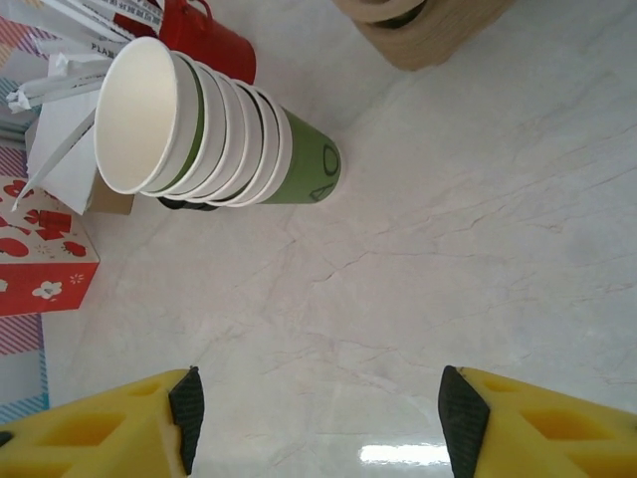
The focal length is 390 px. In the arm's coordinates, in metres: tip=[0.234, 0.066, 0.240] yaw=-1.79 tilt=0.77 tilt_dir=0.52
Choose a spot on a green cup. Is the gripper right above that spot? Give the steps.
Green cup: at (311, 181)
Going straight down, the gripper lands at: (493, 306)
Gap right in the image ≈ -0.124 m
Gap up in the image ≈ 0.100 m
Image right, in the arm's axes = (cos(yaw), sin(yaw)) = (cos(-1.79), sin(-1.79)) = (-0.217, -0.976)
Image up, in the arm's axes = (-sin(yaw), cos(yaw)) = (0.976, -0.217)
Move = gap right × image right + gap up × image up = -0.124 × (-0.217, -0.976) + 0.100 × (0.976, -0.217) = (0.125, 0.099) m
Target = tip + move = (0.234, 0.066) + (0.125, 0.099) = (0.359, 0.165) m
Distance to move = √(0.125² + 0.099²) = 0.159 m
Lined up (within 0.02 m)? 0.159 ≥ 0.02, so no
